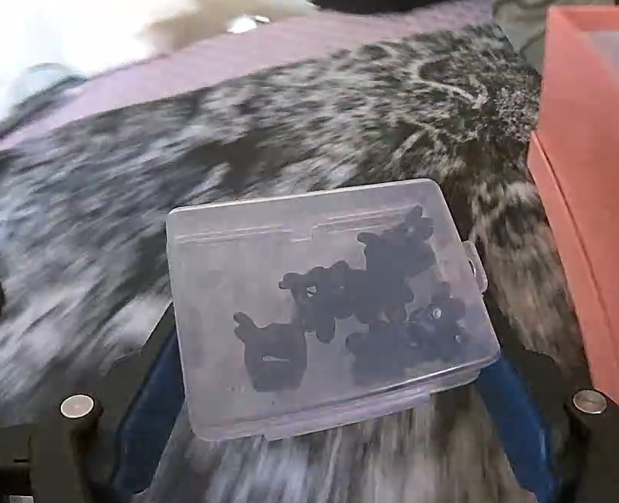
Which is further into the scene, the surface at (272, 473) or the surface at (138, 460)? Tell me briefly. The surface at (272, 473) is more distant.
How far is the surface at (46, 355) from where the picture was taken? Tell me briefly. Roughly 0.308 metres.
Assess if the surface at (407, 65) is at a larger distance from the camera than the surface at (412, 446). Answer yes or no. yes
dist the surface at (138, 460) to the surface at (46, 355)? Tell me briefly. Estimated: 0.290 metres.
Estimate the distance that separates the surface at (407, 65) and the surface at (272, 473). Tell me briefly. My estimate is 0.385 metres.
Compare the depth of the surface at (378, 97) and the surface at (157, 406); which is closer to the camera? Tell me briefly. The closer one is the surface at (157, 406).
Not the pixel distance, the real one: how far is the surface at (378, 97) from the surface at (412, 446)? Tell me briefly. About 0.309 metres apart.
